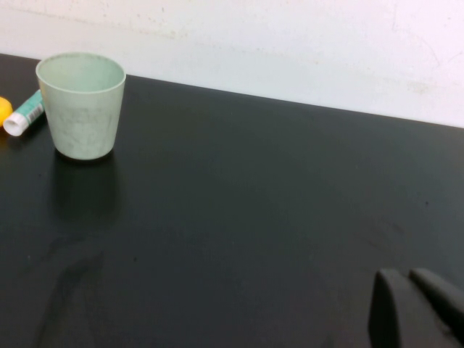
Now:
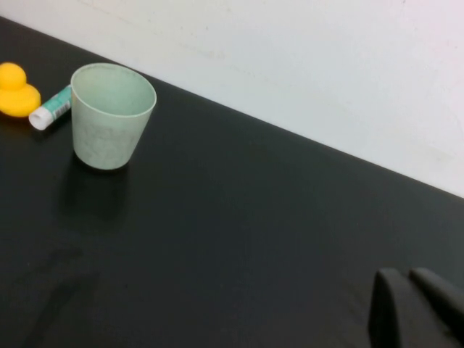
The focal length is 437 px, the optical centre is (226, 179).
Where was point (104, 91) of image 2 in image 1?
[72, 81]
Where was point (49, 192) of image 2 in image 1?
[37, 188]
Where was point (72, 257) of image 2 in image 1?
[73, 242]
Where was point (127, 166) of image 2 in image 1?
[113, 153]
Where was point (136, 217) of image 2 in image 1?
[132, 196]
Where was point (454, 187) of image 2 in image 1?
[446, 116]
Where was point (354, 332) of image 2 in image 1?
[381, 262]
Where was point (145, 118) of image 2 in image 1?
[119, 93]
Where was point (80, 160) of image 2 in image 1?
[63, 155]
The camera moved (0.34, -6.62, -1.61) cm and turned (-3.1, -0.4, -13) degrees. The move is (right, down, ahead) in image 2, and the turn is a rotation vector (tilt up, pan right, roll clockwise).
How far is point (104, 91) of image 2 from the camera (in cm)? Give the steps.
Match in image 1: (72, 81)
Lens distortion: small
Without the rotation = (72, 81) rotated by (3.1, 0.4, 13) degrees = (102, 24)
Disparity in y = 24 - 91 = -67 px
Pixels from centre = 24 - 179 = -155 px
Depth = (focal length * move down - pixels from centre * move ahead) / disparity = (437 * (-6.62) - (-155) * (-1.61)) / (-67) = (-2892.94 - 249.55) / (-67) = -3142.49 / (-67) = 46.9 cm
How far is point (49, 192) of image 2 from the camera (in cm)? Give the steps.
Match in image 1: (37, 188)
Lens distortion: small
Without the rotation = (37, 188) rotated by (3.1, 0.4, 13) degrees = (46, 122)
Disparity in y = 122 - 192 = -70 px
Pixels from centre = 122 - 179 = -57 px
Depth = (focal length * move down - pixels from centre * move ahead) / disparity = (437 * (-6.62) - (-57) * (-1.61)) / (-70) = (-2892.94 - 91.77) / (-70) = -2984.71 / (-70) = 42.6 cm
